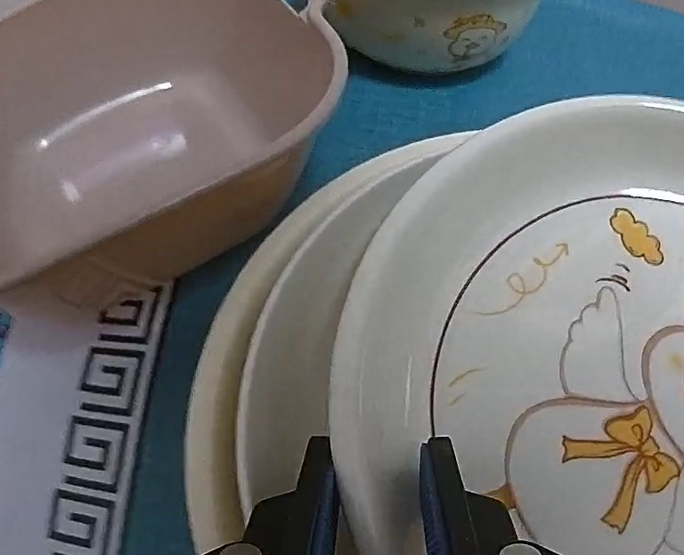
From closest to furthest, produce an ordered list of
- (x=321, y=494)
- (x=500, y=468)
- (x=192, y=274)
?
(x=321, y=494) → (x=500, y=468) → (x=192, y=274)

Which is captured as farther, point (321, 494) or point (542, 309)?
point (542, 309)

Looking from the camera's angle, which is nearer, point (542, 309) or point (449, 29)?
point (542, 309)

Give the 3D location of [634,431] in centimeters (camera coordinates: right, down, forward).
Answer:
(8.2, 4.2, 13.3)

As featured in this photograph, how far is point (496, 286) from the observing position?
0.152 meters

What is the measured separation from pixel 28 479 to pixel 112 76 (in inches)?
7.20

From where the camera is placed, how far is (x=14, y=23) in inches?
7.75

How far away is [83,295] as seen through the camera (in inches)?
6.36

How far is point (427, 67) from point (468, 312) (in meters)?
0.144

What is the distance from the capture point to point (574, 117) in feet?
0.485

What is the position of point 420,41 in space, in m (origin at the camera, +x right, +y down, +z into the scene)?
(0.033, -0.107, 0.228)

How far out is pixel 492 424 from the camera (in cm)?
13.6

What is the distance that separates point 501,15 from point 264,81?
10.6cm

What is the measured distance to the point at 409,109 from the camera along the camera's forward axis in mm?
240

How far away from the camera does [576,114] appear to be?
0.484 feet

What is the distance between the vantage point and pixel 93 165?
22.5 cm

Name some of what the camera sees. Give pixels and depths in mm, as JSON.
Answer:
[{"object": "yellow duck drawing", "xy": [648, 394], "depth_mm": 138}, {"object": "brown square bowl", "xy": [114, 127], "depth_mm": 239}]

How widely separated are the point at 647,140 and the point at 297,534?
153 millimetres
